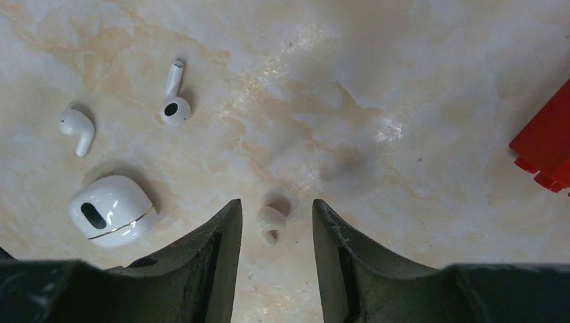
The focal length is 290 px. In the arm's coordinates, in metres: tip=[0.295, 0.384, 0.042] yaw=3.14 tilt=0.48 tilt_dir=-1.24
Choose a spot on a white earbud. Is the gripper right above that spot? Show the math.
White earbud: at (76, 124)
Going straight down, the gripper lands at: (284, 184)
Offset right in the picture ~ -0.121 m
Offset up in the picture ~ 0.031 m
Picture right, in the arm's axes = (cos(yaw), sin(yaw)) = (cos(3.14), sin(3.14)) = (-1.000, 0.002)
Picture up, in the arm's axes = (-sin(yaw), cos(yaw)) = (-0.002, -1.000)
Move = offset right * picture right + offset up * picture up = -0.121 * (-1.000, 0.002) + 0.031 * (-0.002, -1.000) = (0.121, -0.031) m
Target = tip + move = (0.295, 0.384) + (0.121, -0.031) = (0.416, 0.353) m
Length of the move = sqrt(0.121**2 + (-0.031)**2) = 0.125 m
Lined up (within 0.02 m)? 0.125 >= 0.02, so no
